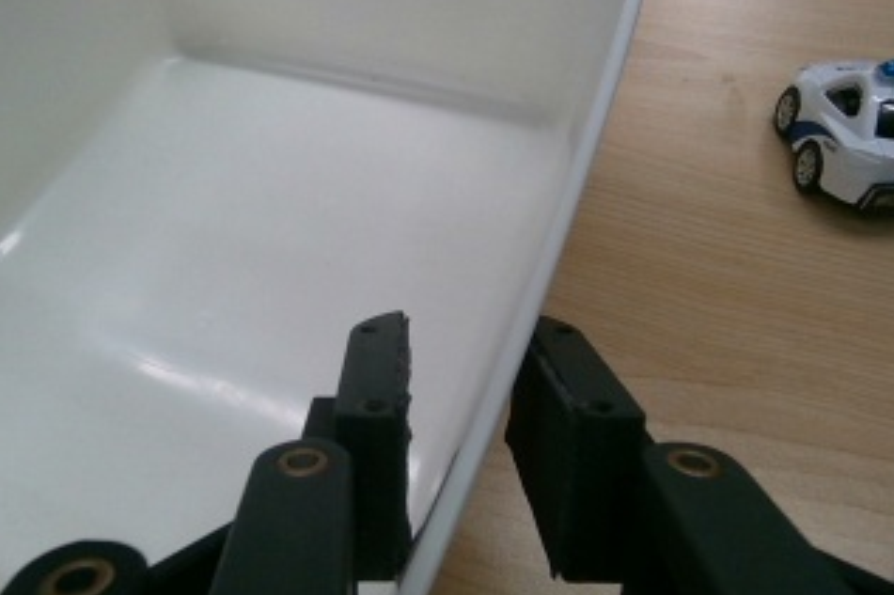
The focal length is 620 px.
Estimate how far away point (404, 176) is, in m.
0.226
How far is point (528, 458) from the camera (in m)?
0.091
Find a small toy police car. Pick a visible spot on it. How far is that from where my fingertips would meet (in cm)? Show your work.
Where the fingertips would meet: at (456, 365), depth ≈ 11.2 cm
Small toy police car: at (872, 119), depth ≈ 18.0 cm
Forward = object depth − fingertip depth = 18.0 − 11.2 = 6.8 cm
Right of the fingertips ≈ 12.9 cm
Down from the fingertips ≈ -6.9 cm
Distance = √(forward² + right² + down²) = √(6.8² + 12.9² + (-6.9)²) = 16.1 cm
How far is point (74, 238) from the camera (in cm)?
22.0
